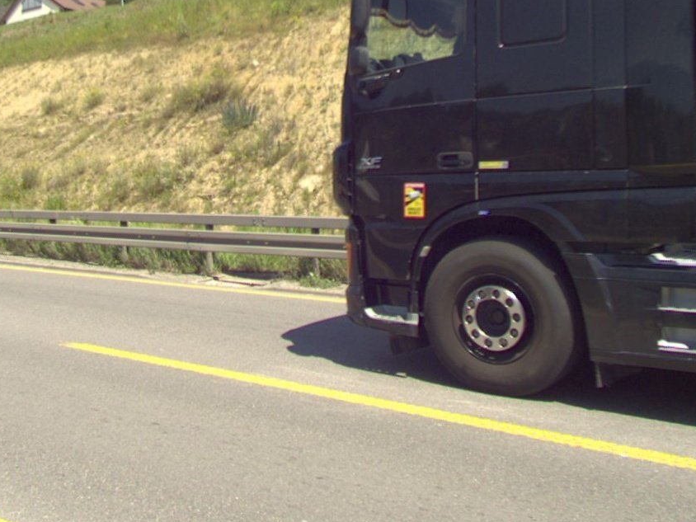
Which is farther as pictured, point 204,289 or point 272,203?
point 272,203

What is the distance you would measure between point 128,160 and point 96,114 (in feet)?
15.0

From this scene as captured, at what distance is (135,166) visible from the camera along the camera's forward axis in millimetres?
20718

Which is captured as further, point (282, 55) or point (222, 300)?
point (282, 55)

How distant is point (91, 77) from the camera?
2946 centimetres

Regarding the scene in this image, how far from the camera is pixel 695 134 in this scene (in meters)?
4.99

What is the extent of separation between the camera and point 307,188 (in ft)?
56.2

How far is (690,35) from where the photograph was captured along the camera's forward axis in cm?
487

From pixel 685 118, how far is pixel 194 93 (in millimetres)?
19246

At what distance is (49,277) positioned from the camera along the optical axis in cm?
1243

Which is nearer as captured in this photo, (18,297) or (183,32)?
(18,297)

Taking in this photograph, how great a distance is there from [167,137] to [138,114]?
8.81ft

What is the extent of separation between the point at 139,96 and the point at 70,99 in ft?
14.4

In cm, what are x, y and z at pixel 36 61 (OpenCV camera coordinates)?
(-1376, -847, 3422)

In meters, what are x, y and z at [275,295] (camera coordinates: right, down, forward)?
(-0.92, 0.41, 10.29)

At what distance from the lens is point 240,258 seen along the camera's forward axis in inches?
513

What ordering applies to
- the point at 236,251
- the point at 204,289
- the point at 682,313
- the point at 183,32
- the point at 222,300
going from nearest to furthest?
1. the point at 682,313
2. the point at 222,300
3. the point at 204,289
4. the point at 236,251
5. the point at 183,32

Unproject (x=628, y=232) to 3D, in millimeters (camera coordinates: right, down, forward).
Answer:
(1843, -200, 5850)

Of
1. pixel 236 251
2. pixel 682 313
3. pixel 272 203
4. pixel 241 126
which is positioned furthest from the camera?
pixel 241 126

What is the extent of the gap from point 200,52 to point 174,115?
4.56 m

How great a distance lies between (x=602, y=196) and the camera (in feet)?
17.6

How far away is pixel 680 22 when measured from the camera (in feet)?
16.3

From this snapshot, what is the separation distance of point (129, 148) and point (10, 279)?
10.8 m
